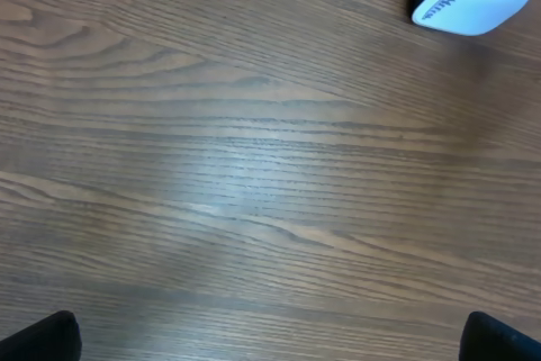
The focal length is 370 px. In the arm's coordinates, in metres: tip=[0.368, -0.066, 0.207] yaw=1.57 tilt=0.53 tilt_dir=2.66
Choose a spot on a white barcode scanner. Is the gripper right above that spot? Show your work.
White barcode scanner: pixel (466, 17)
Where the gripper would land: (194, 245)
Offset right in the image ≈ 0.237 m
Offset up in the image ≈ 0.206 m
Image right, in the arm's axes = (cos(yaw), sin(yaw)) = (cos(1.57), sin(1.57)) = (0.001, 1.000)
Image up, in the arm's axes = (-sin(yaw), cos(yaw)) = (-1.000, 0.001)
Move = offset right × image right + offset up × image up = 0.237 × (0.001, 1.000) + 0.206 × (-1.000, 0.001) = (-0.206, 0.237) m
New position = tip + move = (0.368, -0.066) + (-0.206, 0.237) = (0.162, 0.171) m
Length of the move = √((-0.206)² + 0.237²) = 0.314 m
Lined up (within 0.02 m)? 0.314 ≥ 0.02, so no
